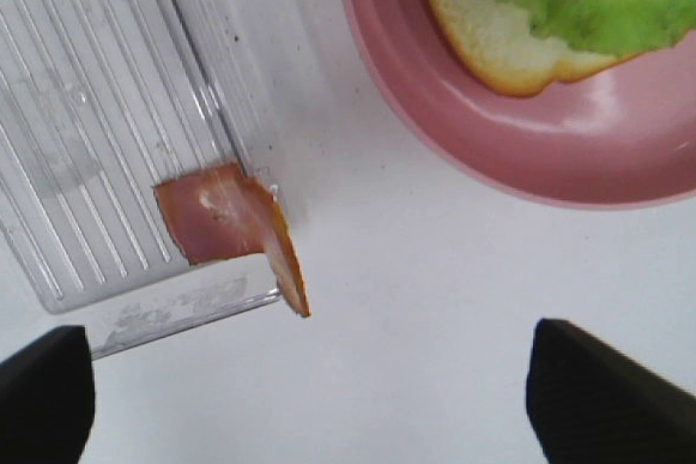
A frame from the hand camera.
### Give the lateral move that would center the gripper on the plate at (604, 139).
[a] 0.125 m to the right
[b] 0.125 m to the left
[a] 0.125 m to the right

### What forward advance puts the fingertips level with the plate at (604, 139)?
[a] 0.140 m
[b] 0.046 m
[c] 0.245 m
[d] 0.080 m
[a] 0.140 m

